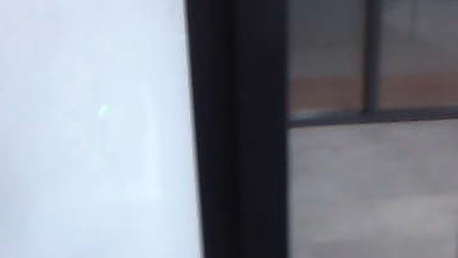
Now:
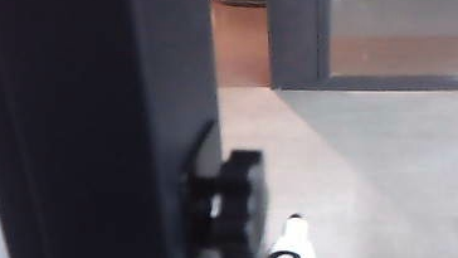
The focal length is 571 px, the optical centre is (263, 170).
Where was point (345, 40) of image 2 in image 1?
hidden
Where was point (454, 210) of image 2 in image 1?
[310, 238]
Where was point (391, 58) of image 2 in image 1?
hidden
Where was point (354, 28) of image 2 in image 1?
hidden
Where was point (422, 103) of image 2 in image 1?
hidden
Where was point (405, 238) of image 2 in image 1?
out of view
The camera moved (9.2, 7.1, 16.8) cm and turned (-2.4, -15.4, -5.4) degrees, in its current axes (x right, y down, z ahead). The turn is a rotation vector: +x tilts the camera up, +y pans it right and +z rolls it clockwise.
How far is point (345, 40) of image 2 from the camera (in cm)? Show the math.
Same point in image 1: hidden, so can't triangulate
Depth ≈ 246.7 cm
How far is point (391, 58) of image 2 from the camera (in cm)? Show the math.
Same point in image 1: hidden, so can't triangulate
Depth ≈ 247.5 cm
